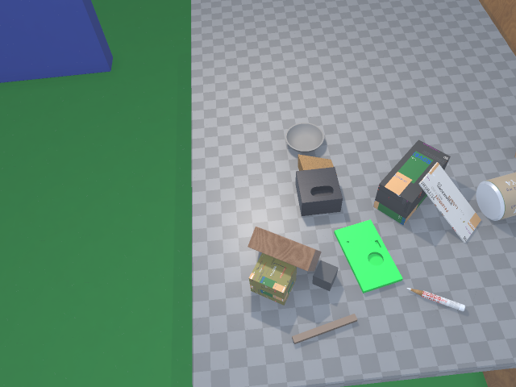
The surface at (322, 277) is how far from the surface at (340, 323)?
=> 7.8 centimeters.
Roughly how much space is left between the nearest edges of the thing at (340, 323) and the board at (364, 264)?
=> 4.2 centimeters.
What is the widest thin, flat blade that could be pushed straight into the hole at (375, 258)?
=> 2.7 centimeters.
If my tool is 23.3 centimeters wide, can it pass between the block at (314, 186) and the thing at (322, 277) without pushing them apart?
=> No.
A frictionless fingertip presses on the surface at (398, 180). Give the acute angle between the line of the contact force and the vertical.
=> 0 deg.
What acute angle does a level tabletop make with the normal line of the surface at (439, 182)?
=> 54 deg.
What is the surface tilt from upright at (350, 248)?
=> 90 deg.
